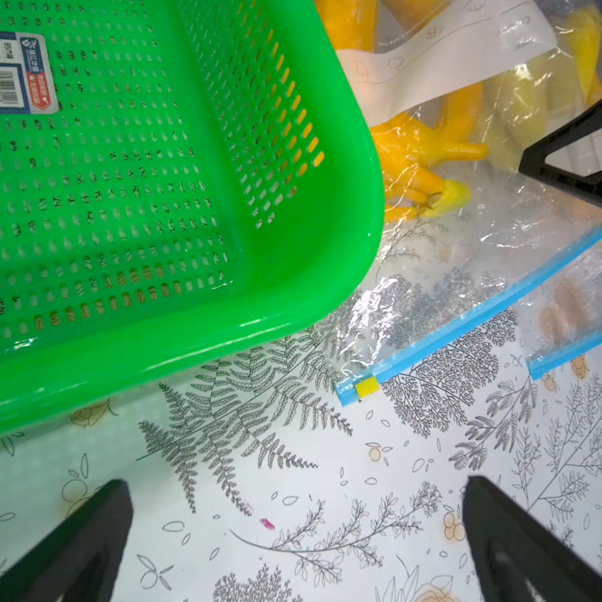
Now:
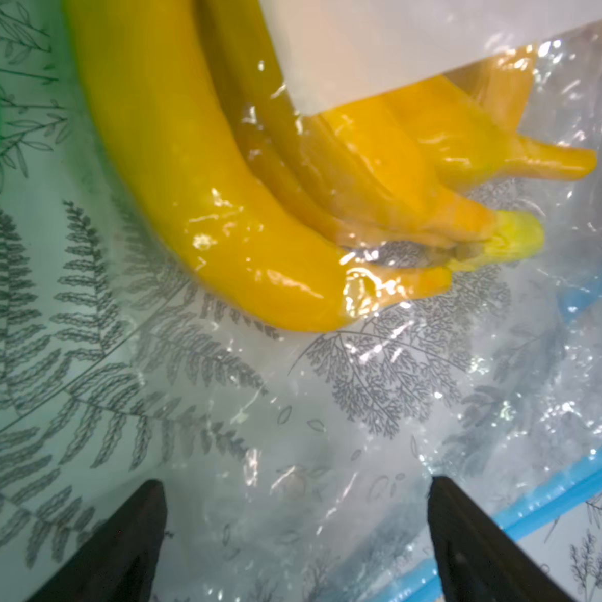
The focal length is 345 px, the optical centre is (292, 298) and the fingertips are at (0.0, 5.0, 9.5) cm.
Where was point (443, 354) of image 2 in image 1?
[456, 393]
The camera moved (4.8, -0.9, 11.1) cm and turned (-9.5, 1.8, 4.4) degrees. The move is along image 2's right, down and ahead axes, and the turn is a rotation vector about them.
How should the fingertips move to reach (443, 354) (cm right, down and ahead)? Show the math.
Match in image 1: (456, 393)
Lens distortion: small, but non-square pixels can throw off triangulation
Depth ≈ 14.5 cm
Right of the camera ≈ 6.4 cm
Down from the camera ≈ 2.2 cm
Offset = (right, down, depth) - fingertips = (6.4, 2.2, 14.5) - (0.0, 5.0, 9.5) = (6.4, -2.8, 5.0) cm
Would closing now pinch that exact spot? no
